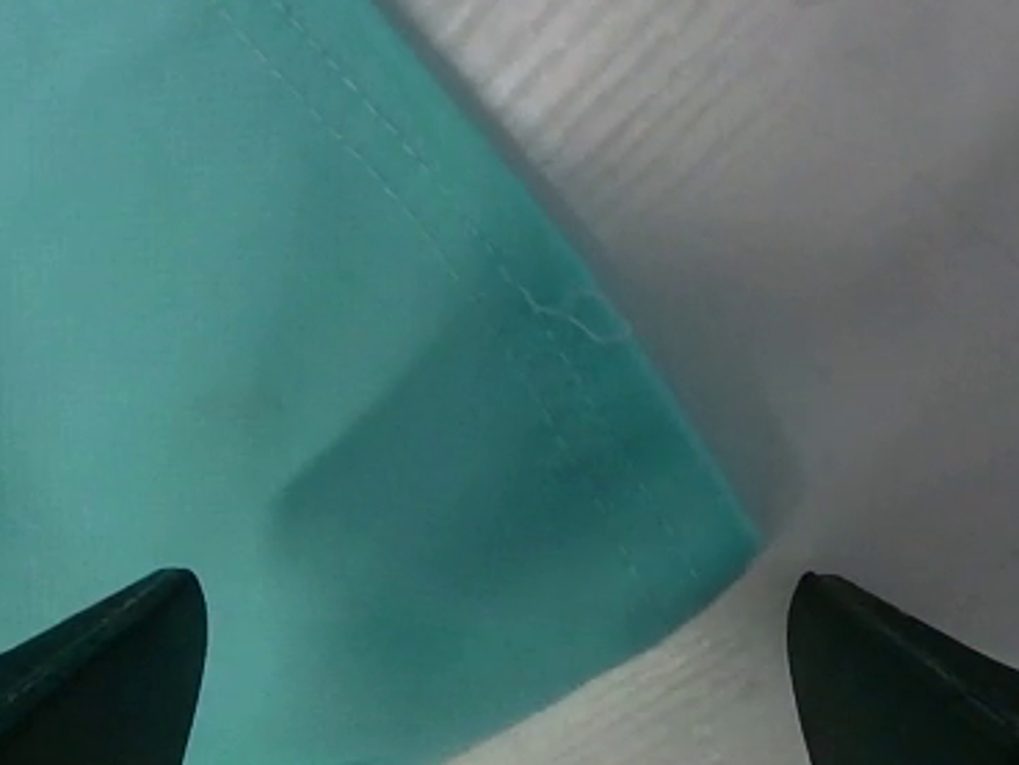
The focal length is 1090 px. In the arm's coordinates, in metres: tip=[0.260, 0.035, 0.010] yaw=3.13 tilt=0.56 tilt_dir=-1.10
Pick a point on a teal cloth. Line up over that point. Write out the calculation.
Teal cloth: at (70, 255)
Going straight down, the gripper lands at: (495, 549)
Error right in the picture: about -0.065 m
Error up in the picture: about 0.039 m
Picture right, in the arm's axes = (cos(yaw), sin(yaw)) = (cos(3.13), sin(3.13)) = (-1.000, 0.012)
Picture up, in the arm's axes = (-sin(yaw), cos(yaw)) = (-0.012, -1.000)
Move = error right * picture right + error up * picture up = -0.065 * (-1.000, 0.012) + 0.039 * (-0.012, -1.000) = (0.065, -0.040) m
Target = tip + move = (0.260, 0.035) + (0.065, -0.040) = (0.325, -0.005) m
Distance to move = sqrt(0.065^2 + (-0.040)^2) = 0.076 m
Lined up already (within 0.02 m)? 0.076 >= 0.02, so no
